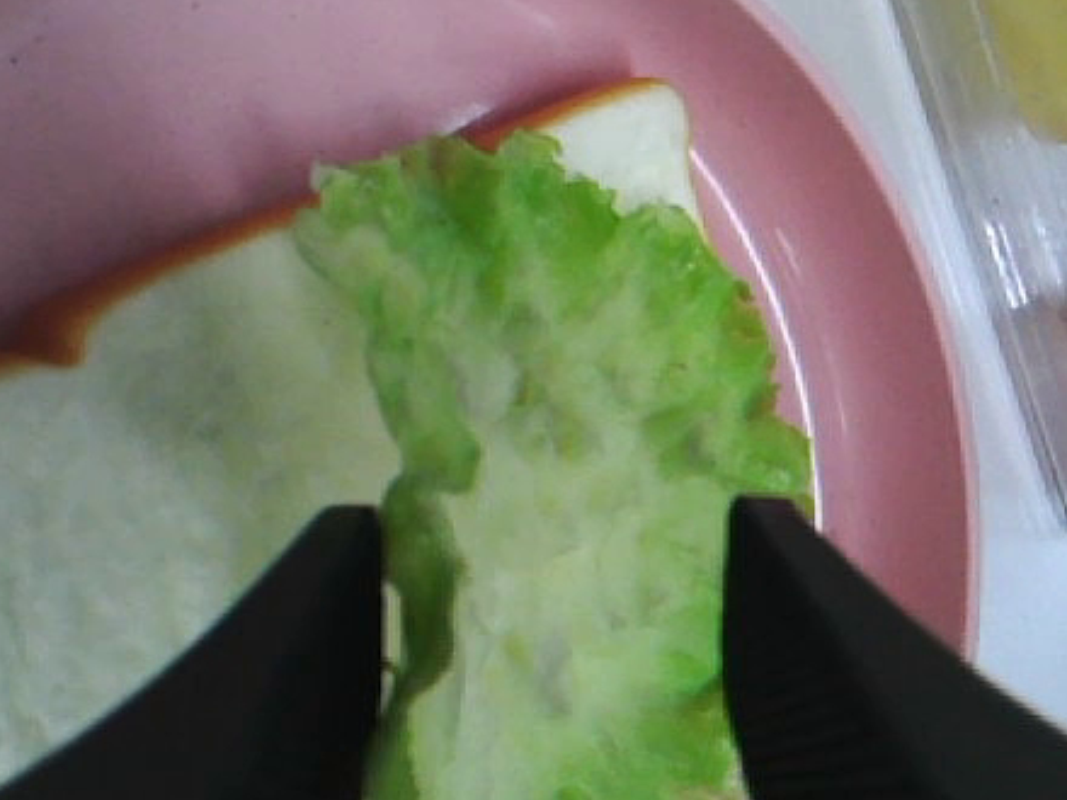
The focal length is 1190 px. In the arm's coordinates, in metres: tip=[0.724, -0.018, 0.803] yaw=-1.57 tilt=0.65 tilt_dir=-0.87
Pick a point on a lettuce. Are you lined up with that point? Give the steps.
Lettuce: pixel (571, 360)
Where the gripper would land if lowered vertically: (370, 519)
Offset right in the image ≈ 0.030 m
Offset up in the image ≈ 0.021 m
Image right, in the arm's axes = (cos(yaw), sin(yaw)) = (cos(-1.57), sin(-1.57)) = (0.001, -1.000)
Image up, in the arm's axes = (-sin(yaw), cos(yaw)) = (1.000, 0.001)
Move = offset right × image right + offset up × image up = 0.030 × (0.001, -1.000) + 0.021 × (1.000, 0.001) = (0.021, -0.030) m
Goal = tip + move = (0.724, -0.018) + (0.021, -0.030) = (0.745, -0.048) m
Length of the move = √(0.021² + (-0.030)²) = 0.037 m
Lined up (within 0.02 m)? 0.037 ≥ 0.02, so no
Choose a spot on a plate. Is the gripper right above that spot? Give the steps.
Plate: pixel (76, 52)
Where the gripper would land if lowered vertically: (370, 519)
Offset right in the image ≈ -0.035 m
Offset up in the image ≈ 0.061 m
Image right, in the arm's axes = (cos(yaw), sin(yaw)) = (cos(-1.57), sin(-1.57)) = (0.001, -1.000)
Image up, in the arm's axes = (-sin(yaw), cos(yaw)) = (1.000, 0.001)
Move = offset right × image right + offset up × image up = -0.035 × (0.001, -1.000) + 0.061 × (1.000, 0.001) = (0.061, 0.035) m
Goal = tip + move = (0.724, -0.018) + (0.061, 0.035) = (0.785, 0.017) m
Length of the move = √(0.061² + 0.035²) = 0.070 m
Lined up (within 0.02 m)? 0.070 ≥ 0.02, so no
